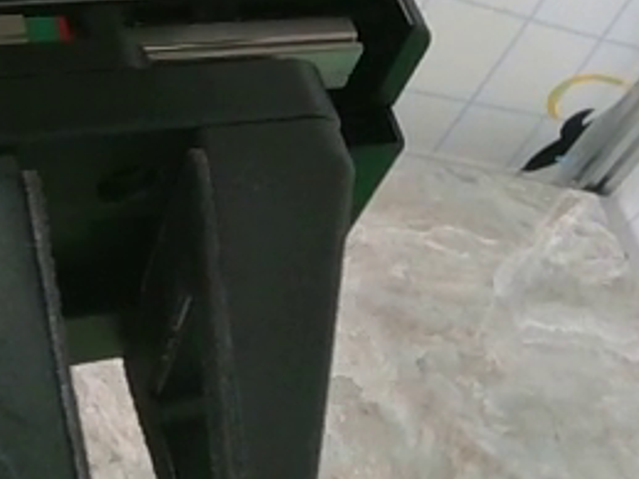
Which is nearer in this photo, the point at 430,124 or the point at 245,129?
the point at 245,129

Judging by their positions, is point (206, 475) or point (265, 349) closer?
point (265, 349)

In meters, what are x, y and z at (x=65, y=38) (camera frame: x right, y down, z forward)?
(-0.032, -0.026, 0.120)

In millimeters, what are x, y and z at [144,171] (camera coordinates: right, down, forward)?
(-22, -9, 121)

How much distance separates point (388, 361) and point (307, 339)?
0.548 metres

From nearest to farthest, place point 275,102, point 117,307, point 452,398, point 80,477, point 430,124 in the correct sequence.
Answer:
point 80,477, point 275,102, point 117,307, point 452,398, point 430,124

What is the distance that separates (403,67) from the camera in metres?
0.146

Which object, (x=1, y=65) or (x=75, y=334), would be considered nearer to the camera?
(x=1, y=65)

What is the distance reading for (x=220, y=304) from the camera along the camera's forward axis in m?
0.112

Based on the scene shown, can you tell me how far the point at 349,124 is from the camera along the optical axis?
0.154m

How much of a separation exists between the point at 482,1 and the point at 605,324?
0.271 m

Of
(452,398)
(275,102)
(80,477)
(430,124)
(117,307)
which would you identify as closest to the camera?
(80,477)

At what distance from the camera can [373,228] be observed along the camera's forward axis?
2.426 ft

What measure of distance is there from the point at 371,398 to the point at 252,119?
1.720ft

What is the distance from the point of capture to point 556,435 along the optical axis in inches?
26.48

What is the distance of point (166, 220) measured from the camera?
0.130 metres

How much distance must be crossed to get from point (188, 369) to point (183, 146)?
0.032 m

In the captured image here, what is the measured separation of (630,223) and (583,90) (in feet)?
0.427

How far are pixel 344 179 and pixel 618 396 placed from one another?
0.647 metres

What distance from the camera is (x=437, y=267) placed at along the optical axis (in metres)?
0.739

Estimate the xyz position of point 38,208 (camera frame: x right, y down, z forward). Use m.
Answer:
(-0.031, -0.003, 0.106)

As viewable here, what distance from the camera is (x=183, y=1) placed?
0.129 metres

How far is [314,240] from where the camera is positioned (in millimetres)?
118
